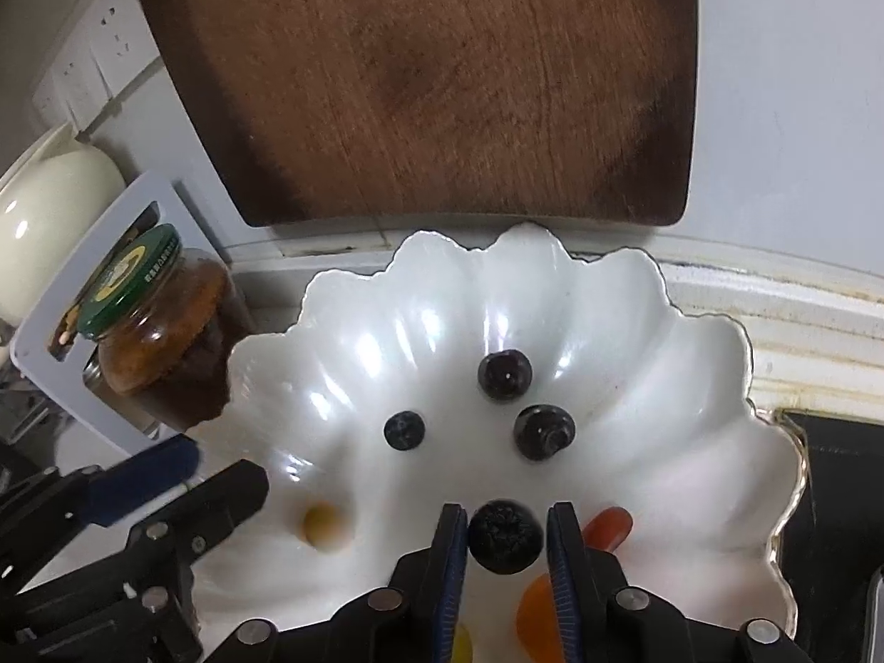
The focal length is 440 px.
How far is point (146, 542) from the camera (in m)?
0.078
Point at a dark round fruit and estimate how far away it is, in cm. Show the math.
Pixel: (505, 536)
Endpoints: (483, 506), (525, 568)
Size in pixels = sqrt((525 - 483)^2 + (568 - 506)^2) = 75 px
Physical size: about 2.1 cm
Depth = focal length * physical size / size in pixels = 440 * 2.1 / 75 = 12.3 cm
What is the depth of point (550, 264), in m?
0.229
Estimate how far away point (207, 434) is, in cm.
19.7
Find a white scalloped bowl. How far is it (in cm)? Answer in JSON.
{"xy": [671, 443], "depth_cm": 19.9}
